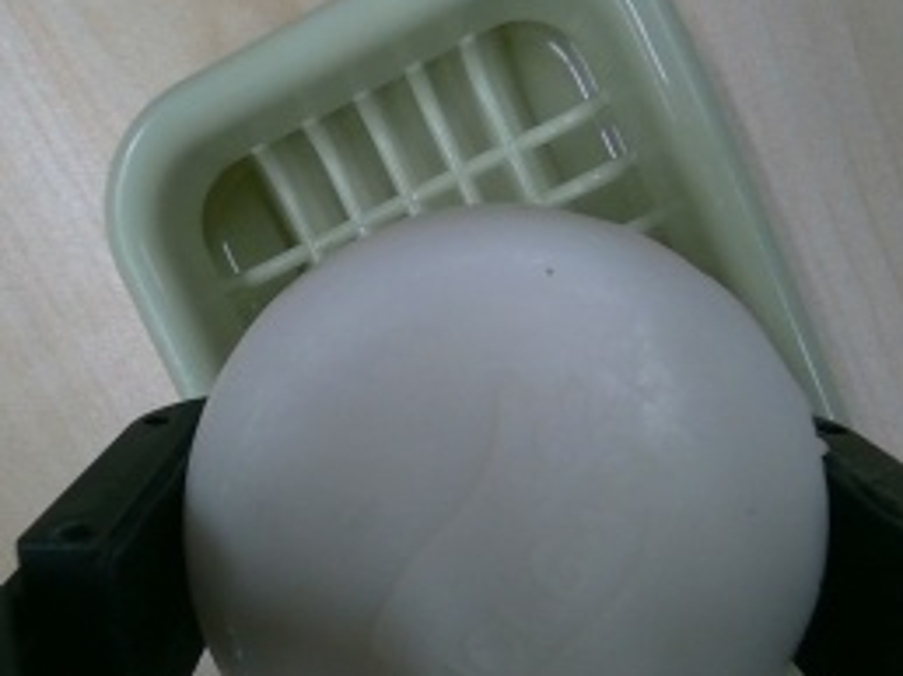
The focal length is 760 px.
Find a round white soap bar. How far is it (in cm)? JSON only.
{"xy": [505, 520], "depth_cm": 6.7}
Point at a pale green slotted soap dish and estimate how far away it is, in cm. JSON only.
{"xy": [474, 85], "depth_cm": 11.5}
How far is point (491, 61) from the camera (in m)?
0.116
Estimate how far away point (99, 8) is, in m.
0.133
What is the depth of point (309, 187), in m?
0.119
